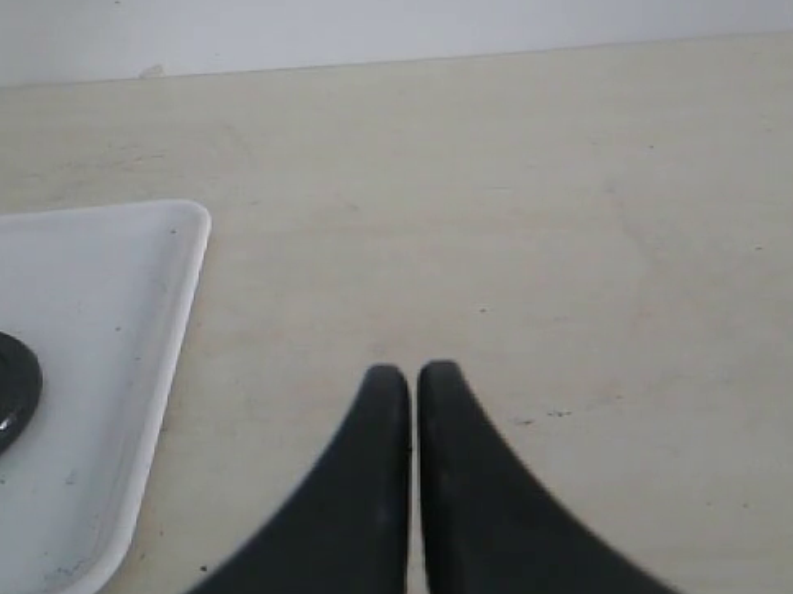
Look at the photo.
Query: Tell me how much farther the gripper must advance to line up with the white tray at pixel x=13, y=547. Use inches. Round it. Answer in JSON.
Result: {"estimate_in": 6}
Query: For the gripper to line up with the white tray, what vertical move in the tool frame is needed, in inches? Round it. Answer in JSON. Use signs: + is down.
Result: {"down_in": 6}
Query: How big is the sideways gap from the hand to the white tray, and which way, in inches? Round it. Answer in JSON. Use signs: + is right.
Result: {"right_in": -6}
